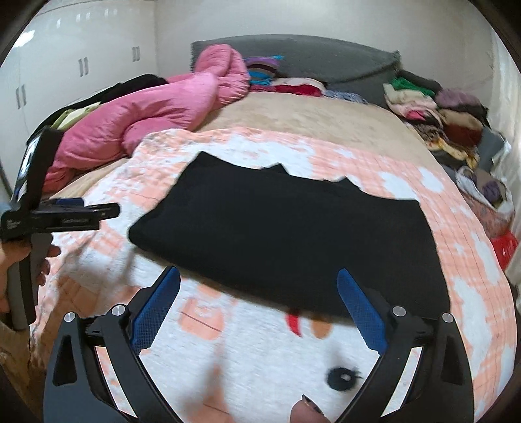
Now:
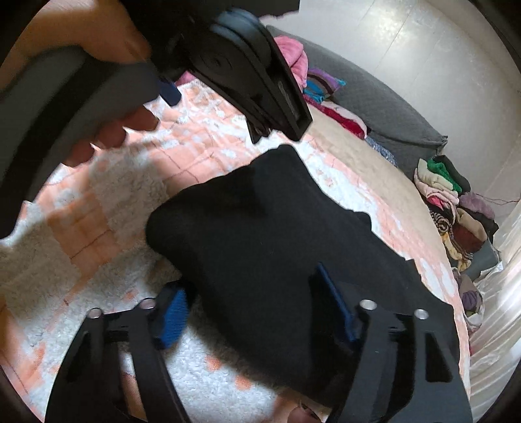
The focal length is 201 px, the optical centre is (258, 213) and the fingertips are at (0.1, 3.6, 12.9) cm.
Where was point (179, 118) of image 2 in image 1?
[140, 171]
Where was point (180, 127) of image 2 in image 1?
[142, 176]
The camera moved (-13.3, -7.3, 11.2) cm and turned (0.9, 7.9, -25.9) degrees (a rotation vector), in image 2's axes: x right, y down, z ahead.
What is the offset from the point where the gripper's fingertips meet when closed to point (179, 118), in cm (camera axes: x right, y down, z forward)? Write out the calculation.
Match in image 1: (140, 171)
Lens distortion: too large to triangulate
Estimated depth: about 22.7 cm
Right of the camera: about -10.4 cm
Down from the camera: about -12.4 cm
Offset = (right, down, depth) - fingertips = (-10.4, -12.4, 22.7) - (0.1, 3.6, 12.9) = (-10.5, -16.0, 9.8) cm
If I closed now, would that point be between the fingertips? no
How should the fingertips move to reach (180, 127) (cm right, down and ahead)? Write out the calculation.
Match in image 1: (142, 176)
Lens distortion: too large to triangulate
Estimated depth: about 22.1 cm
Right of the camera: about -9.8 cm
Down from the camera: about -10.9 cm
Offset = (right, down, depth) - fingertips = (-9.8, -10.9, 22.1) - (0.1, 3.6, 12.9) = (-9.9, -14.5, 9.2) cm
If I closed now, would that point be between the fingertips? no
